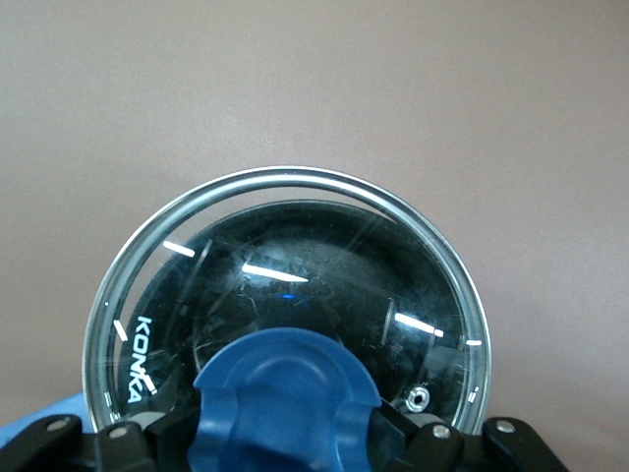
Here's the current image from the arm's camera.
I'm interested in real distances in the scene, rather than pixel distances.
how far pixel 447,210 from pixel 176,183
185 mm

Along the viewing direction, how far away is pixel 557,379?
266 mm

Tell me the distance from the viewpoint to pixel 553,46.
264 mm

